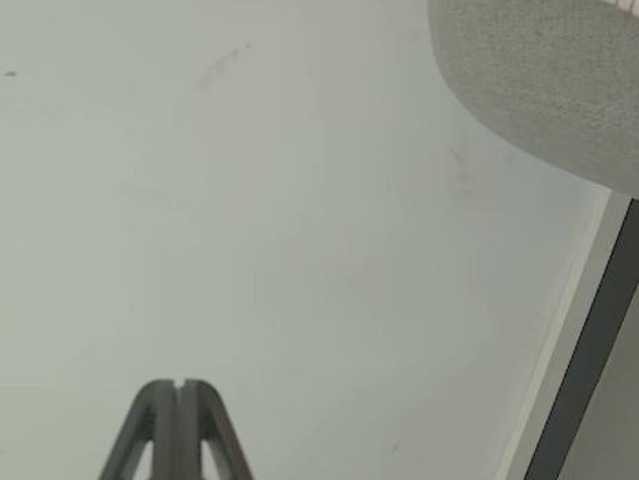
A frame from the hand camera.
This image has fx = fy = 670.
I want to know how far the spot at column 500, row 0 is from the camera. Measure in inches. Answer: I'd estimate 13.4 in.
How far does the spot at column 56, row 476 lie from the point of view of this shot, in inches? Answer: I'd estimate 24.6 in.
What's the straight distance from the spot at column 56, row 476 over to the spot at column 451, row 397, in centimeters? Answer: I get 42.0 cm.
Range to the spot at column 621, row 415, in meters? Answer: Depth: 0.714 m.
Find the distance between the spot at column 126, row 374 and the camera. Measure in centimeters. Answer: 61.1 cm from the camera.
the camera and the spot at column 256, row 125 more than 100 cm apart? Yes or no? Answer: no
